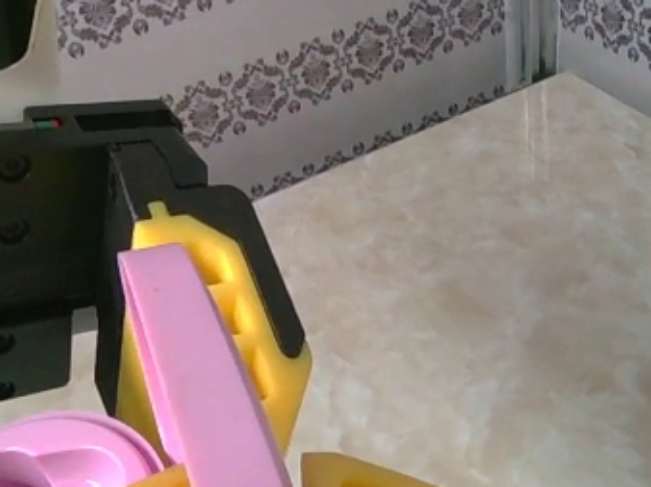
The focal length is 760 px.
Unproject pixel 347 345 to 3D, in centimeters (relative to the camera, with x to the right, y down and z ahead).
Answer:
(1.6, 7.5, 56.8)

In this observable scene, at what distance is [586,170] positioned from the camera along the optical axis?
672 millimetres

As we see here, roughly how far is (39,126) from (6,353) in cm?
5.0

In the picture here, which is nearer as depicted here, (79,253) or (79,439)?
(79,439)

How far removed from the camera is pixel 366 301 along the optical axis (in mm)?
599

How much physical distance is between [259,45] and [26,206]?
0.59 metres

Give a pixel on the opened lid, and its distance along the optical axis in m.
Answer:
[212,428], 0.073 m

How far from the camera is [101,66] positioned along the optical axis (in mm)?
656

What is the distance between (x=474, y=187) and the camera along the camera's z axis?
68.1cm

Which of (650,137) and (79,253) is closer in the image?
(79,253)

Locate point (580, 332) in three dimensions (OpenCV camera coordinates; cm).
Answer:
(17.7, 6.1, 54.2)

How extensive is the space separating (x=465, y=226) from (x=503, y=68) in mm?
287

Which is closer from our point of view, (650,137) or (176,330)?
(176,330)

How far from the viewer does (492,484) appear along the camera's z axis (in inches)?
18.40

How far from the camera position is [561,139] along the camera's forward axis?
71.2cm

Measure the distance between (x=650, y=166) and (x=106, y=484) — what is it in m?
0.64

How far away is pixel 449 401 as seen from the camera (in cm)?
51.7

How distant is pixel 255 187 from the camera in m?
0.80
